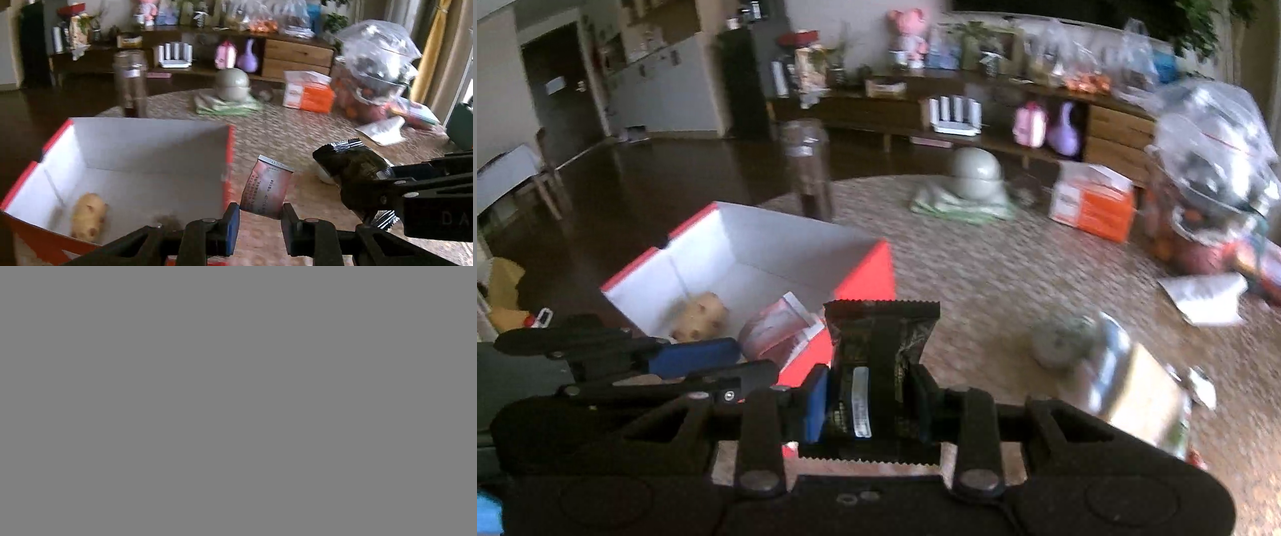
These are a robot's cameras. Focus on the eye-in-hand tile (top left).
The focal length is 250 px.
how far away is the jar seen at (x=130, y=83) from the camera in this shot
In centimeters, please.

Roughly 41.0 centimeters from the viewpoint.

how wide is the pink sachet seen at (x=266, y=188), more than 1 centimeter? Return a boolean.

true

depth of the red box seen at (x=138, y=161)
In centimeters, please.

37.7 centimeters.

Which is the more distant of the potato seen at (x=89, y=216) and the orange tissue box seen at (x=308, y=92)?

The orange tissue box, I'd say.

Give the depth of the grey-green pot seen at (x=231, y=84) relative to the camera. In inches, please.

It's about 23.8 inches away.

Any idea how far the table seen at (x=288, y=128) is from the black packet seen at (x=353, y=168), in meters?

approx 0.423 meters

